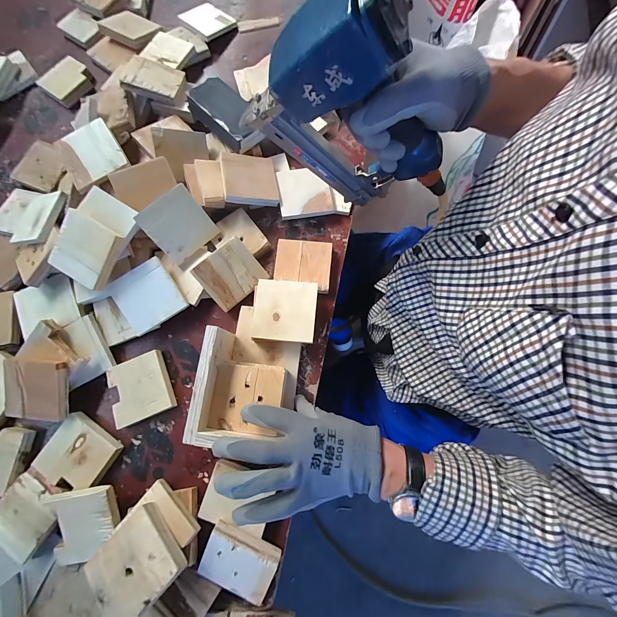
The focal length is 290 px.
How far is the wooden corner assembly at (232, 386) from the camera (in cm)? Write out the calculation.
Edge pixels: (233, 333), (209, 448)
Real size ≈ 15.9 cm
Apparent size = √((233 - 209)² + (448 - 333)²) = 117 px
Depth = focal length · real size / apparent size = 290 · 15.9 / 117 = 39.4 cm
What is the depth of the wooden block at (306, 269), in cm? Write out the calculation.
Edge pixels: (275, 262), (331, 268)
Real size ≈ 9.3 cm
Apparent size = √((331 - 275)² + (268 - 262)²) = 56 px
Depth = focal length · real size / apparent size = 290 · 9.3 / 56 = 48.2 cm
